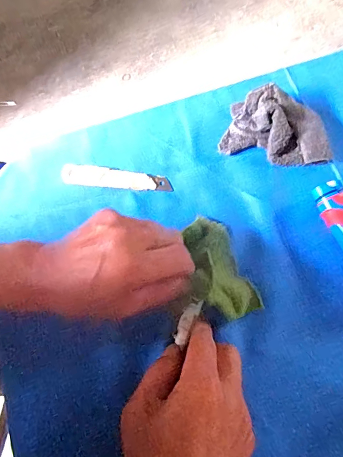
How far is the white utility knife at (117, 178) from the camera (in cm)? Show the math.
Edge pixels: (60, 174), (169, 182)
Actual size across the view ≈ 11.9 cm
Apparent size = √((169 - 60)² + (182 - 174)²) = 109 px
Focal length ≈ 370 px
Distance = focal length × actual size / apparent size = 370 × 11.9 / 109 = 40.4 cm
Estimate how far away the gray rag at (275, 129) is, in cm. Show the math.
Edge pixels: (217, 146), (330, 146)
Actual size across the view ≈ 12.4 cm
Apparent size = 330 - 217 = 113 px
Distance = focal length × actual size / apparent size = 370 × 12.4 / 113 = 40.6 cm
